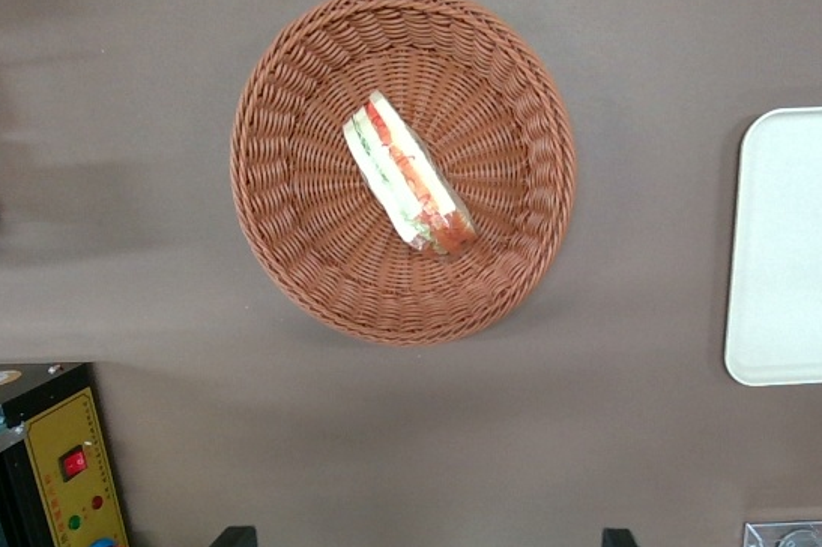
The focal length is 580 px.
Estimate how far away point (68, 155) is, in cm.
53.9
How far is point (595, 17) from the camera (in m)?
0.505
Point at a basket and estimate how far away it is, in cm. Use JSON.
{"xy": [293, 266], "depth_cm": 53.2}
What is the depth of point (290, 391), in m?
0.608
